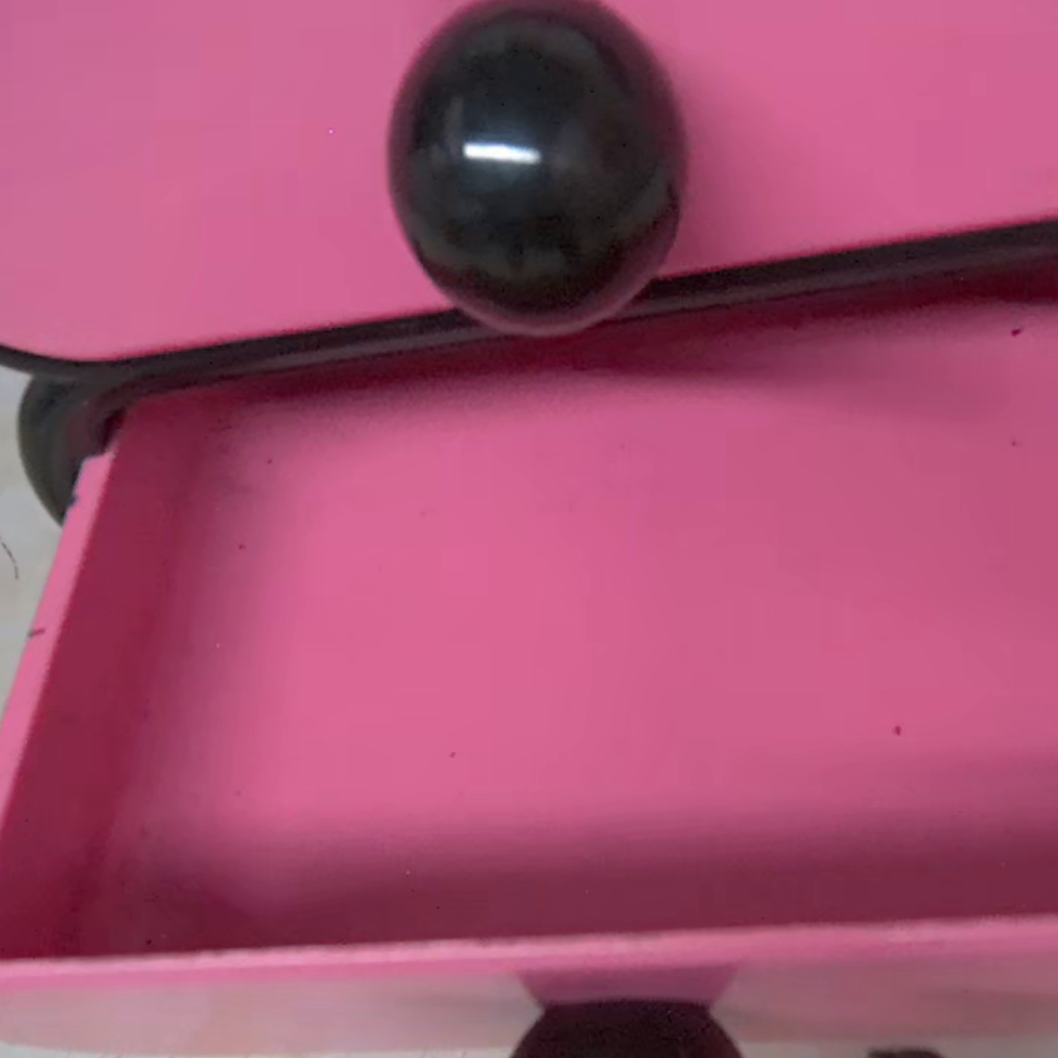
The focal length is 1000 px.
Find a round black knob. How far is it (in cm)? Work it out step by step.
Position in the image: (539, 134)
Opposite edges: (389, 163), (681, 163)
Span in the image = 681 - 389 = 292 px
True span ~ 2.9 cm
Distance from the camera = focal length * true span / span in the image = 1000 * 2.9 / 292 = 9.9 cm
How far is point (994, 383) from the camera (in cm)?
16.1
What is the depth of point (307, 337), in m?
0.139
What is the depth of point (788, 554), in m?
0.158
